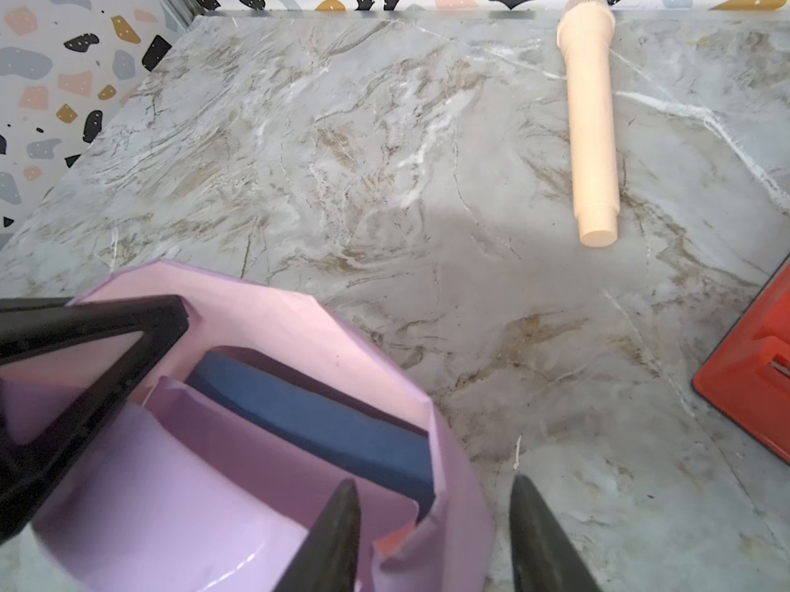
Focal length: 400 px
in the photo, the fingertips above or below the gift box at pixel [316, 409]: below
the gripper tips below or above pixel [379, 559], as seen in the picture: above
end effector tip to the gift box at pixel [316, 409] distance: 7.2 cm
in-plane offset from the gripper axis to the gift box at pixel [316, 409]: left by 4.3 cm, then down by 2.5 cm
